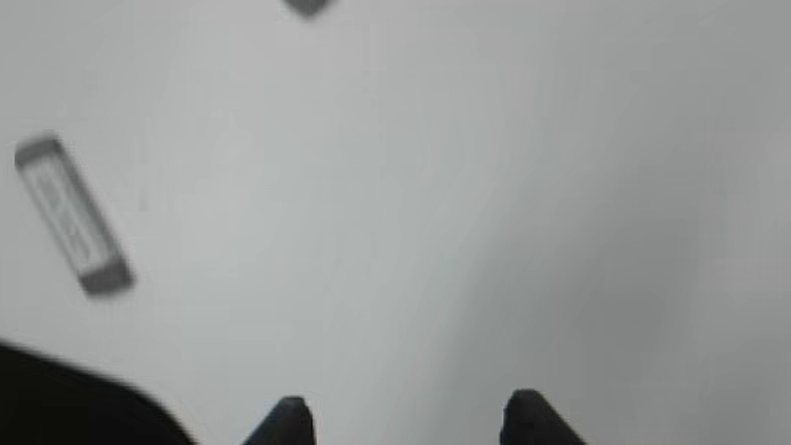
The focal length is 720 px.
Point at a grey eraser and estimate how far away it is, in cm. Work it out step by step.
Location: (75, 215)
Edge pixels: (30, 141), (114, 292)
Apparent span = sqrt((114 - 30)^2 + (292 - 141)^2) = 173 px
Real span ≈ 5.9 cm
Depth = focal length * real span / apparent span = 720 * 5.9 / 173 = 24.6 cm
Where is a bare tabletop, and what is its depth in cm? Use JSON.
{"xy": [564, 169], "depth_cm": 27.0}
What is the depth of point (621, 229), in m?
0.275
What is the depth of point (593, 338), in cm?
28.1
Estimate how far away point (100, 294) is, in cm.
26.7
